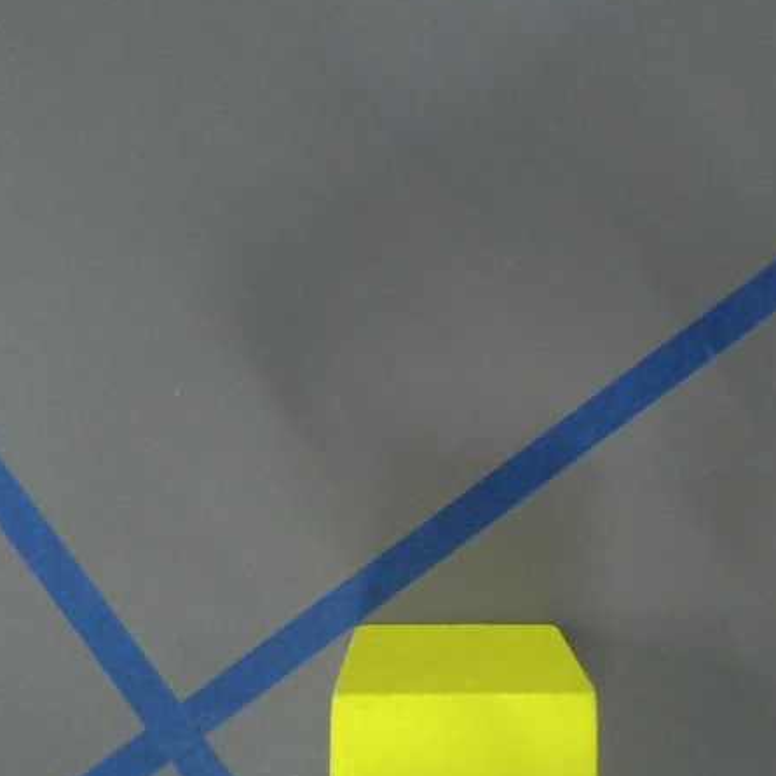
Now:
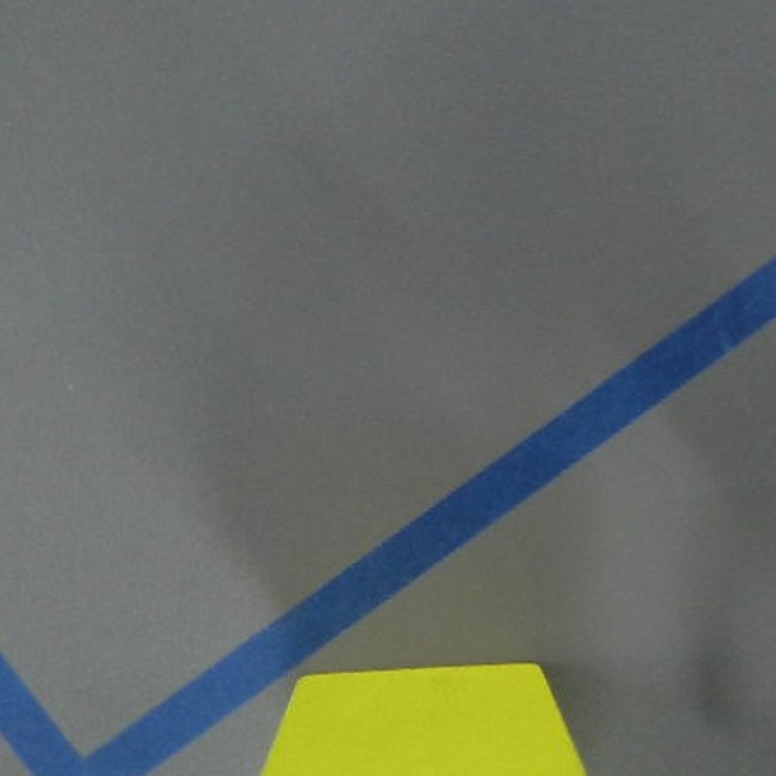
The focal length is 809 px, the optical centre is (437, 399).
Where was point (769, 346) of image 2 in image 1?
[746, 353]
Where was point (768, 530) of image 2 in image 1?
[750, 507]
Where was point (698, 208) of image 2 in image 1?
[683, 242]
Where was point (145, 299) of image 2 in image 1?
[237, 321]
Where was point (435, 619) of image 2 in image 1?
[473, 583]
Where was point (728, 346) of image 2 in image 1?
[711, 354]
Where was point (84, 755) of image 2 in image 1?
[181, 700]
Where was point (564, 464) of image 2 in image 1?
[578, 453]
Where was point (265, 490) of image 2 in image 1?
[333, 476]
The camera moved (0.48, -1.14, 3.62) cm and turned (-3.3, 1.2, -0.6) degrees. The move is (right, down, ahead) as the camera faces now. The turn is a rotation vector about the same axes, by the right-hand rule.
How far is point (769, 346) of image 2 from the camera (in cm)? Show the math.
Match in image 1: (746, 353)
Lens distortion: small
Without the rotation = (746, 353) rotated by (3.3, -1.2, 0.6) degrees = (729, 310)
Disparity in x = 729 - 769 = -40 px
Pixels from centre = 729 - 437 = 292 px
Depth = (focal length * move right - pixels from centre * move ahead) / disparity = (809 * 0.48 - 292 * 3.62) / (-40) = (388.32 - 1057.04) / (-40) = -668.72 / (-40) = 16.7 cm
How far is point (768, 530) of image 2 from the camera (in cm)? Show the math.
Match in image 1: (750, 507)
Lens distortion: small
Without the rotation = (750, 507) rotated by (3.3, -1.2, 0.6) degrees = (728, 462)
Disparity in y = 462 - 530 = -68 px
Pixels from centre = 462 - 399 = 63 px
Depth = (focal length * move down - pixels from centre * move ahead) / disparity = (809 * (-1.14) - 63 * 3.62) / (-68) = (-922.26 - 228.06) / (-68) = -1150.32 / (-68) = 16.9 cm
